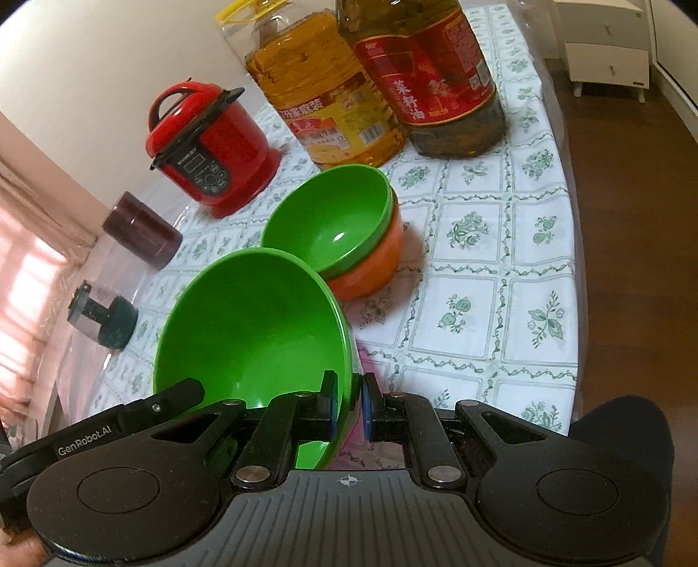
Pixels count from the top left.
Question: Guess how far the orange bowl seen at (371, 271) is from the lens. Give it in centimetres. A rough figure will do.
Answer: 30 cm

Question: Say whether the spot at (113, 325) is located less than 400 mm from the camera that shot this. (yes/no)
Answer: No

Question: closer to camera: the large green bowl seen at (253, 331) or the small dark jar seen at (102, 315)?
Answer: The large green bowl

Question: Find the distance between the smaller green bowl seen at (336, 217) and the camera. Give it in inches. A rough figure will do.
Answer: 15 in

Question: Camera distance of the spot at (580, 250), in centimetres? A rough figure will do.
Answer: 28 cm

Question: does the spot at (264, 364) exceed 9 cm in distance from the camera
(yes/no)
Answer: Yes

